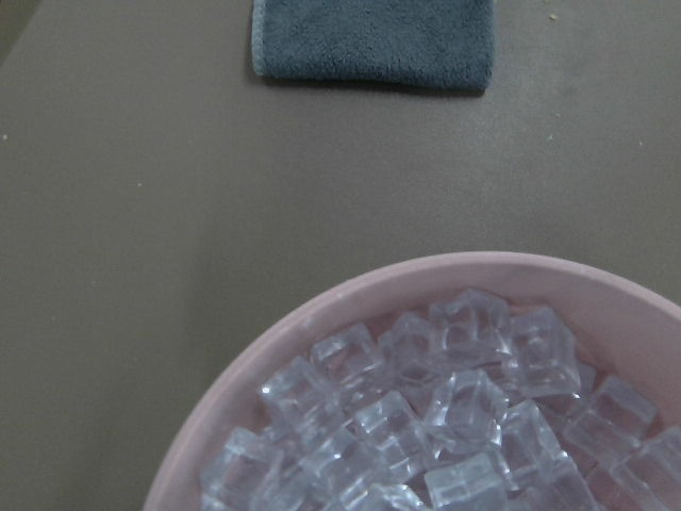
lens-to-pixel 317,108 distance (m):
0.256
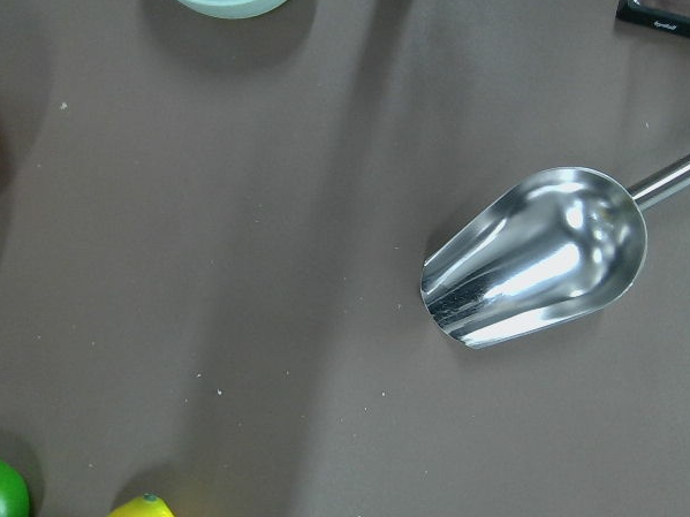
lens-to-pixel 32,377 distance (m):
0.391
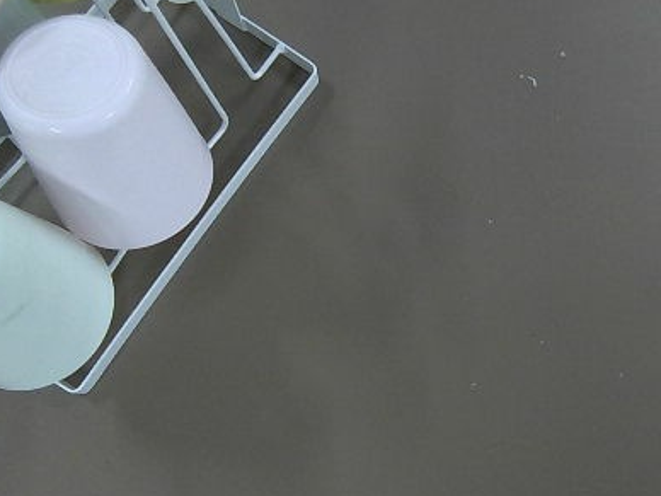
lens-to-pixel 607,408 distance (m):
0.426
